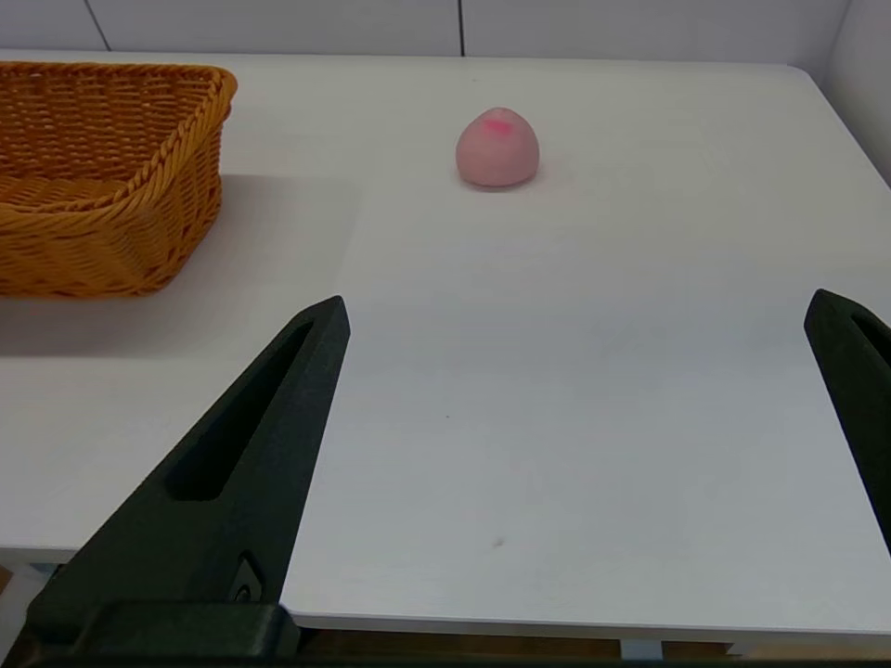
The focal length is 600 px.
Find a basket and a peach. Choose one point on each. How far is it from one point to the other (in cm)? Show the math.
Basket: pixel (65, 176), depth ≈ 47.3 cm
Peach: pixel (498, 149), depth ≈ 44.9 cm
Difference across the image ≈ 34.6 cm
Depth difference = 47.3 - 44.9 = 2.4 cm
Distance = sqrt(difference across the image^2 + depth difference^2) = sqrt(34.6^2 + 2.4^2) = 34.7 cm
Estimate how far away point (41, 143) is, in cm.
45.5
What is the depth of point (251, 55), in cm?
66.3
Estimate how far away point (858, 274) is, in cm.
39.7
